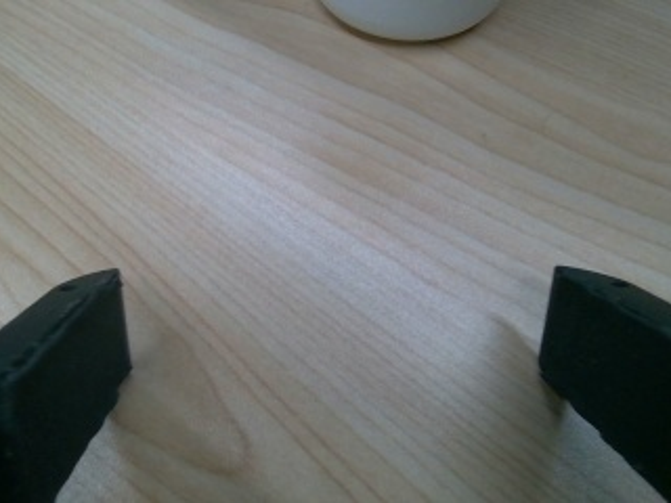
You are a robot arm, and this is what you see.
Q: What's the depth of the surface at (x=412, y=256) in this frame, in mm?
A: Maybe 115 mm.
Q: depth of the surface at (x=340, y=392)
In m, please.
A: About 0.100 m.
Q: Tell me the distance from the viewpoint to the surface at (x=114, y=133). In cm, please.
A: The camera is 12.5 cm from the surface at (x=114, y=133).
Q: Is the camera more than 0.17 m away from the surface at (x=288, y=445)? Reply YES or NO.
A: NO
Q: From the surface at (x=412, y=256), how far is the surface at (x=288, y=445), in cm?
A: Estimated: 5.3 cm.
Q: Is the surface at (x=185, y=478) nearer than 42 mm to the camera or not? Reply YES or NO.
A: NO
